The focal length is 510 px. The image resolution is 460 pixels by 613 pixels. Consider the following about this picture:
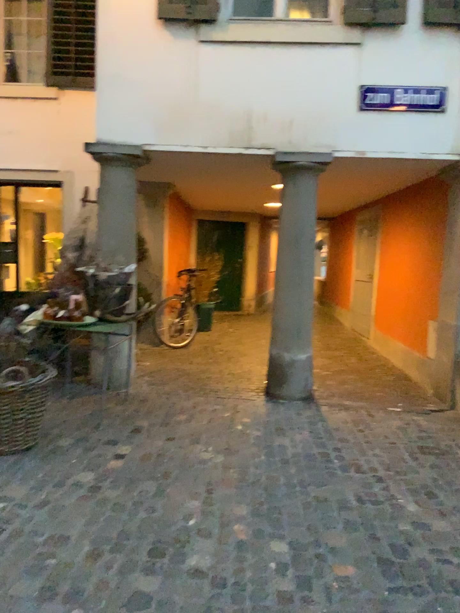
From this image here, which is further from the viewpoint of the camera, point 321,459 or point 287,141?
point 287,141

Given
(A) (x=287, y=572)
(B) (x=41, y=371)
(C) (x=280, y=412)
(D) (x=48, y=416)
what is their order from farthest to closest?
(C) (x=280, y=412) → (D) (x=48, y=416) → (B) (x=41, y=371) → (A) (x=287, y=572)

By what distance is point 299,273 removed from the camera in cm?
464

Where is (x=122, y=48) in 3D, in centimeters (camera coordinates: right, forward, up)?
(-94, 446, 221)

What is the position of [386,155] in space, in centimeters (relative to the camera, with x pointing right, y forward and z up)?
(140, 452, 128)

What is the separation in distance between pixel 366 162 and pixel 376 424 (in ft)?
7.62

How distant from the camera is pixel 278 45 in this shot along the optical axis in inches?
174

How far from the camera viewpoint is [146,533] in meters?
2.37

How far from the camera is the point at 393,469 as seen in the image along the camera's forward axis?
3.28 metres

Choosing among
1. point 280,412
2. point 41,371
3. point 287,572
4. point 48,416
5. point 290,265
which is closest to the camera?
point 287,572

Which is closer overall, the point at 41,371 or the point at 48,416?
the point at 41,371

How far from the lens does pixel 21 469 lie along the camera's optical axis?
2.96m

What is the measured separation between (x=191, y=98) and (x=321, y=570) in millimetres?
3818

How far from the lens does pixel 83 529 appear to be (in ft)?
7.74

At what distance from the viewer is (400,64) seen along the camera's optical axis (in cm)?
441

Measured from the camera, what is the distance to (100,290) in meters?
3.82

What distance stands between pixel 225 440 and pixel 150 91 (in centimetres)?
306

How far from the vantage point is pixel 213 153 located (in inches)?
178

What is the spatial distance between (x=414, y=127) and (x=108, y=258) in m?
2.96

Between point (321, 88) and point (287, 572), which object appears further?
point (321, 88)

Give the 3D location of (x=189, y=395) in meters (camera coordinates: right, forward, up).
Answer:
(-0.37, 4.74, -0.89)

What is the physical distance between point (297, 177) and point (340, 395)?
83.5 inches

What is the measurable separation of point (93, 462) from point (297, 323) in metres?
2.32
